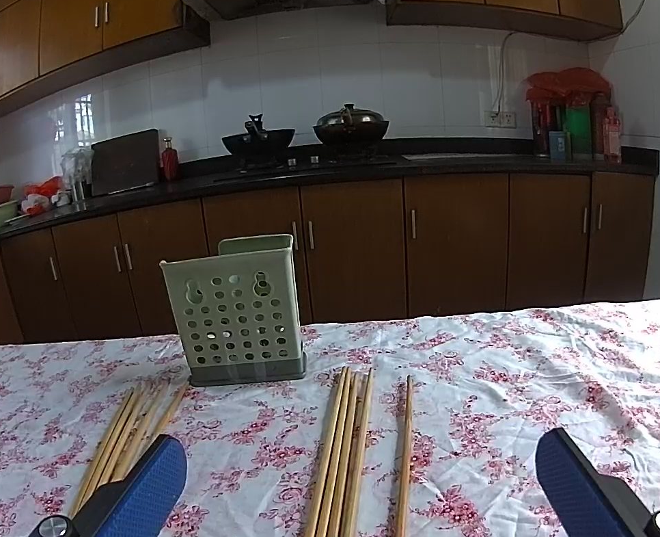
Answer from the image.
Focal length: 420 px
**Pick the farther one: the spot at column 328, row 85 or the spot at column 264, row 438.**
spot at column 328, row 85

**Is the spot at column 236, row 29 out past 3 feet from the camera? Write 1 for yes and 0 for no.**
1

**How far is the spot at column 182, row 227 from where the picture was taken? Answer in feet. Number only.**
5.1

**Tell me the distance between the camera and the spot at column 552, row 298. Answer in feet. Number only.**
5.3

